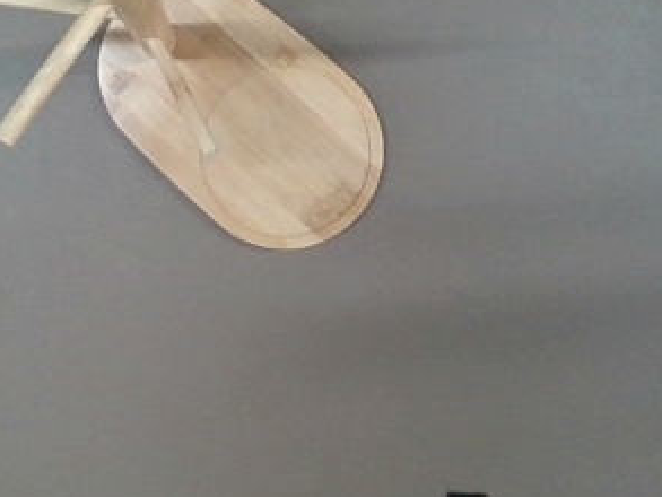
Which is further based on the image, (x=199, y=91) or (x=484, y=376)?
(x=484, y=376)

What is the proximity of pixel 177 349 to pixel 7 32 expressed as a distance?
25.4 cm

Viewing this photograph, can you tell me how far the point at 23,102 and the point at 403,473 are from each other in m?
0.424

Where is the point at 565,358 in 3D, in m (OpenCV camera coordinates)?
(0.171, 0.080, 0.667)

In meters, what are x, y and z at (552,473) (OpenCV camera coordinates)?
(0.162, 0.166, 0.676)

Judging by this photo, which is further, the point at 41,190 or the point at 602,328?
the point at 602,328

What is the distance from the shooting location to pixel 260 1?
0.609 metres

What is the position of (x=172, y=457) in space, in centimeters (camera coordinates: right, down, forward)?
(-11.6, 15.2, 63.7)

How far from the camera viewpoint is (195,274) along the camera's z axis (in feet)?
2.048

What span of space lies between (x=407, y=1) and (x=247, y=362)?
0.283 meters

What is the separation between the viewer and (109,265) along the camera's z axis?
0.615m

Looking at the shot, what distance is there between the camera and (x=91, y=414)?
2.053 feet

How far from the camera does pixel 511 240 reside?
65.2cm

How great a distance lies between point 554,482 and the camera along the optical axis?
0.677 metres

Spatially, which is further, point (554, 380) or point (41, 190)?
point (554, 380)

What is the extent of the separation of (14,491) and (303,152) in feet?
1.061

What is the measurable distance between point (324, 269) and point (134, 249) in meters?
0.137

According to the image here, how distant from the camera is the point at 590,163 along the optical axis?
65.4 centimetres

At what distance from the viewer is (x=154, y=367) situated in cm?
62.8

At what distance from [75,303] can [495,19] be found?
36.3cm

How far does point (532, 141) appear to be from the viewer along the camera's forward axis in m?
0.646
